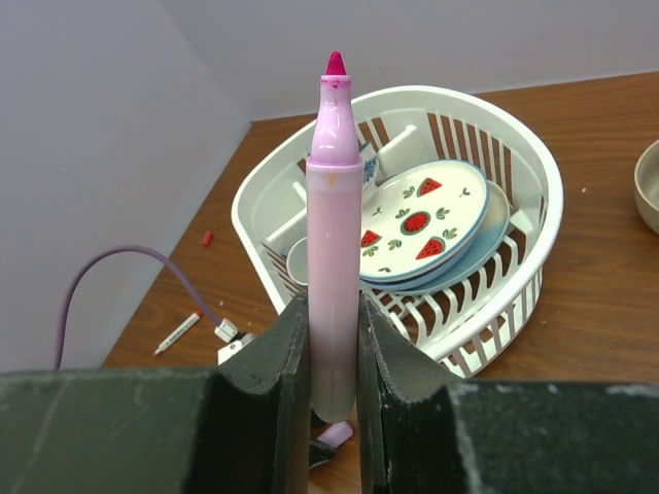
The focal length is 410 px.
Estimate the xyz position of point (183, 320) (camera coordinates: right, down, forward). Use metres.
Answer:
(-0.279, 0.122, 0.733)

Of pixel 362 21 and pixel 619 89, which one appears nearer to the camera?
pixel 619 89

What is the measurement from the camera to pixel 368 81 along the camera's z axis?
797 millimetres

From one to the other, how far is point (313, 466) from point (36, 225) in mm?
613

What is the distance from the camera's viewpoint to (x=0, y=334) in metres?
0.664

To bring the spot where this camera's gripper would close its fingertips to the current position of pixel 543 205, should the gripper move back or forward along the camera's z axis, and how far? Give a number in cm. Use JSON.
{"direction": "forward", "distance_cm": 25.6}

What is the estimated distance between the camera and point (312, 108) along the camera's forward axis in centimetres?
92.4

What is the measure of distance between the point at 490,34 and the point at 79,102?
71.7 cm

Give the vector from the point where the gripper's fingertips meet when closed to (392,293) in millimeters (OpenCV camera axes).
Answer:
(70, 33, 356)

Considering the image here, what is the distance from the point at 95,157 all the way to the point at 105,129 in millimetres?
60

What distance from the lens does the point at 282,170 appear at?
61.1 cm

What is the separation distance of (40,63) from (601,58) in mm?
894

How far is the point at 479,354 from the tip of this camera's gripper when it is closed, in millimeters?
302

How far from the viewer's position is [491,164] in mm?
512

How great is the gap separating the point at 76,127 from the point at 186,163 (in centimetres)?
23.4

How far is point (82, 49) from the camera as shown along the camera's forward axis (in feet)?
2.366

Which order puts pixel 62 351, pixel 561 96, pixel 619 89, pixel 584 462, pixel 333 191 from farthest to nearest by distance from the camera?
pixel 62 351
pixel 561 96
pixel 619 89
pixel 333 191
pixel 584 462

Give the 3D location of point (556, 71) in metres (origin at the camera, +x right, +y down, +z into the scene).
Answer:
(0.347, -0.288, 0.635)

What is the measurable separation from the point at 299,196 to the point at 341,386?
0.528 meters

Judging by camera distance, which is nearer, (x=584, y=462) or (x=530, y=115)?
(x=584, y=462)

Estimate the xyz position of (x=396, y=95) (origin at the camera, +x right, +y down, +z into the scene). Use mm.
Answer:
(82, -218, 556)

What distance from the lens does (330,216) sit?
10.2 cm

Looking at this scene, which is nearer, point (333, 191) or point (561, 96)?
point (333, 191)

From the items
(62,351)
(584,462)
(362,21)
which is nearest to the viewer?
(584,462)

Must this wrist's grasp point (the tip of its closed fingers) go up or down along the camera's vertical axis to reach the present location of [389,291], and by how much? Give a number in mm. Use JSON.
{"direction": "down", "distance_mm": 30}

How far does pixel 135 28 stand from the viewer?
794 millimetres

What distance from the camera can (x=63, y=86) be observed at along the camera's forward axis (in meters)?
0.702
